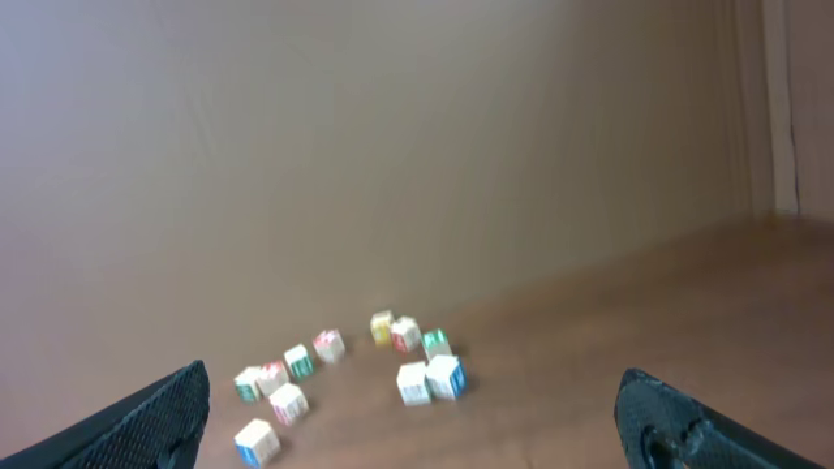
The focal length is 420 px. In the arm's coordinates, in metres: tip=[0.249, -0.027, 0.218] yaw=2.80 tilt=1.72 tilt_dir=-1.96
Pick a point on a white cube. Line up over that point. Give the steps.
White cube: pixel (412, 386)
Where the gripper would land: below the image
Gap right in the image ≈ -0.069 m
Gap up in the image ≈ 0.312 m
Image right, in the arm's axes = (cos(yaw), sin(yaw)) = (cos(2.80), sin(2.80)) = (-0.942, 0.335)
Image up, in the arm's axes = (-sin(yaw), cos(yaw)) = (-0.335, -0.942)
Move = gap right * image right + gap up * image up = -0.069 * (-0.942, 0.335) + 0.312 * (-0.335, -0.942) = (-0.040, -0.317) m
Goal = tip + move = (0.249, -0.027) + (-0.040, -0.317) = (0.209, -0.344) m
Length of the move = sqrt((-0.040)^2 + (-0.317)^2) = 0.320 m
Already lined up (within 0.02 m)? 0.320 >= 0.02, so no
